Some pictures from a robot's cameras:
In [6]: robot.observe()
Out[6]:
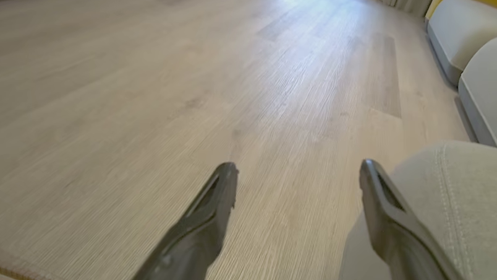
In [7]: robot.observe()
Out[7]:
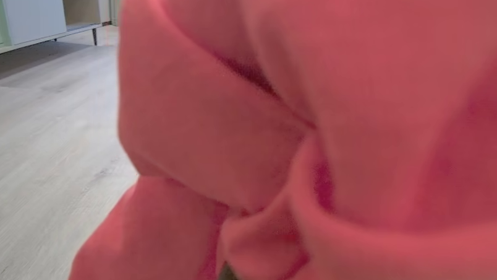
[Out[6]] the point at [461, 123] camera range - 113 cm
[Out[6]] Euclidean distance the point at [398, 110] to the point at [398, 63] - 57 cm
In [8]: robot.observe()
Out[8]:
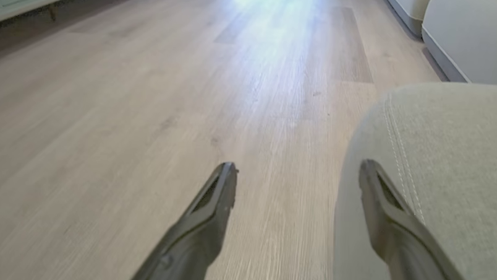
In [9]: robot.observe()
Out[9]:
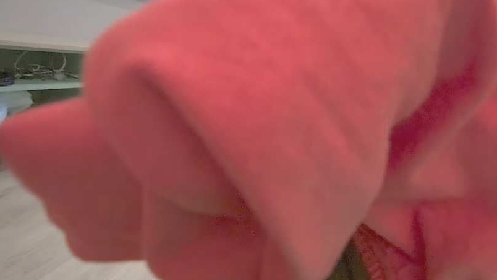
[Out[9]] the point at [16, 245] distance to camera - 96 cm
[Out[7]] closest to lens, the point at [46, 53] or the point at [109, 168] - the point at [109, 168]
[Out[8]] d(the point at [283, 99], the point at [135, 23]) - 110 cm
